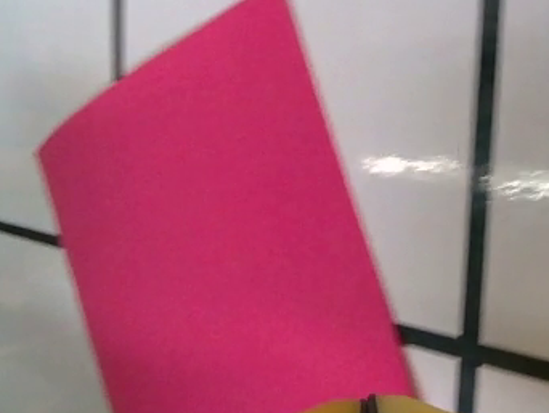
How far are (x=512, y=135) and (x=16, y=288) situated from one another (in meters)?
0.17

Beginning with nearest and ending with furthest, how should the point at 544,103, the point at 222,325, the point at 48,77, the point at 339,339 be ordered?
the point at 544,103 < the point at 339,339 < the point at 222,325 < the point at 48,77

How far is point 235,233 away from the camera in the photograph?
14.2cm

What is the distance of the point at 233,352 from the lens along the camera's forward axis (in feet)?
0.48

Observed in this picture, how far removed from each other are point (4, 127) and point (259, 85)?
109mm

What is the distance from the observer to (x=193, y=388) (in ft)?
0.51

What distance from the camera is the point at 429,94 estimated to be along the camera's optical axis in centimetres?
10.7

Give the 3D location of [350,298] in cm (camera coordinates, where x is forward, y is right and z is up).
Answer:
(12.2, 1.5, -1.8)

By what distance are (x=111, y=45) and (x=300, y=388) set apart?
0.10 metres

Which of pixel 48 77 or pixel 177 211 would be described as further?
pixel 48 77

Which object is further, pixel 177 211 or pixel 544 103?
pixel 177 211

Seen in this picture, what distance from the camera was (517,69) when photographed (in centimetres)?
9.6

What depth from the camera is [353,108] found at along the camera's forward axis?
118mm

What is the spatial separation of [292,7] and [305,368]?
0.07 metres

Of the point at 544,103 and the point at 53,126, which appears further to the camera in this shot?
the point at 53,126

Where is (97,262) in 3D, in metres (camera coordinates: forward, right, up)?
(0.179, -0.047, -0.015)

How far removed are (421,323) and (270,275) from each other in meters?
0.04

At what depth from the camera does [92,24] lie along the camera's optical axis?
171 millimetres

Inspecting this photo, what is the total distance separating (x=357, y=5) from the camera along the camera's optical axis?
0.12 m

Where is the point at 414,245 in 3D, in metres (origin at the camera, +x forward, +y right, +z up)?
(0.112, 0.025, -0.007)

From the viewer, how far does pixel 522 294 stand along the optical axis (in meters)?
0.10

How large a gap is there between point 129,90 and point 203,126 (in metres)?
0.03

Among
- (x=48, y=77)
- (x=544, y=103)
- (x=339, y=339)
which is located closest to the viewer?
(x=544, y=103)
